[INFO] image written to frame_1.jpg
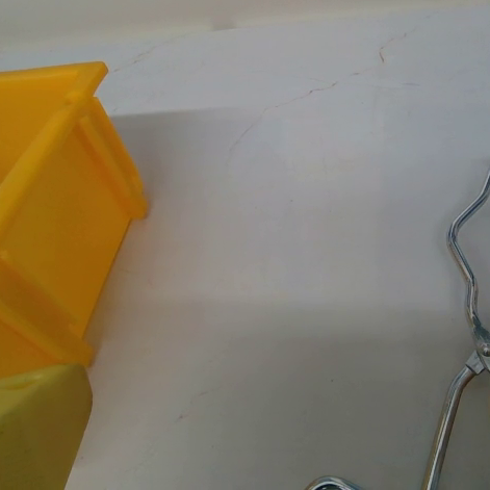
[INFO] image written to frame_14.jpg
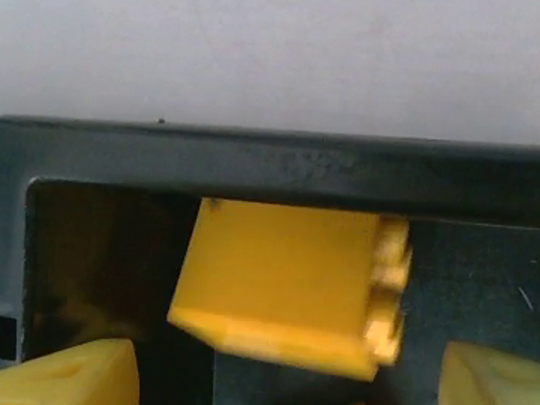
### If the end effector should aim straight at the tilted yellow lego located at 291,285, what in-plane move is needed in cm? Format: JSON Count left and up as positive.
{"left_cm": 0.0, "up_cm": 0.3}

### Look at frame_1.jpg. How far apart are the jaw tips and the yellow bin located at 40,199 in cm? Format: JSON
{"value_cm": 12.4}

